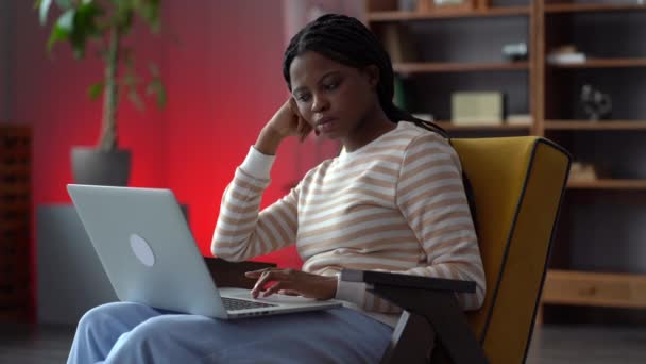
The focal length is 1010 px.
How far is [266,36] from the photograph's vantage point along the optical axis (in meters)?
5.16

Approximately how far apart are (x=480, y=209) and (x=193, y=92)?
11.9ft

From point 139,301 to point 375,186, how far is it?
473mm

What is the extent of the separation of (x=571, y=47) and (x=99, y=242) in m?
3.21

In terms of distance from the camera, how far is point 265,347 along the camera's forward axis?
5.25 ft

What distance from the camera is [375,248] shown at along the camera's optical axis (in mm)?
1834

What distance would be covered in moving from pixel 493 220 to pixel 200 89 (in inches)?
143

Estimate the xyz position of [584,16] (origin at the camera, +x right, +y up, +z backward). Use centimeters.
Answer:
(124, 78, -478)

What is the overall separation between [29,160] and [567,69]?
8.45ft

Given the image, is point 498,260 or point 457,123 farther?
point 457,123

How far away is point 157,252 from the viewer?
1.64m

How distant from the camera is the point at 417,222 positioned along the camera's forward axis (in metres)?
1.77

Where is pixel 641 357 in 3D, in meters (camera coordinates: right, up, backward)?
(1.20, -0.66, -3.80)

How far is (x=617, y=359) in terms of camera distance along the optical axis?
147 inches

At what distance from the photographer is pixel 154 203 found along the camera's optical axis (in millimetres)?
1561

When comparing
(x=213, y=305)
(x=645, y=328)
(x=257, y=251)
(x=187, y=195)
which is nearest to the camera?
(x=213, y=305)

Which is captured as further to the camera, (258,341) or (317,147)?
(317,147)

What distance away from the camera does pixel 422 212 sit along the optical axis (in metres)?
1.76

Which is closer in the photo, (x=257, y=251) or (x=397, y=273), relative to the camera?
(x=397, y=273)

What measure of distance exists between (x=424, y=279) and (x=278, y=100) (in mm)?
3612

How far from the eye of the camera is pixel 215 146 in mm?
5289

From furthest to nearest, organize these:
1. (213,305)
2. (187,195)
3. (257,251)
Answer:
(187,195) → (257,251) → (213,305)

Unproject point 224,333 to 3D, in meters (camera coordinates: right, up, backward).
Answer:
(-0.15, -0.24, -1.58)
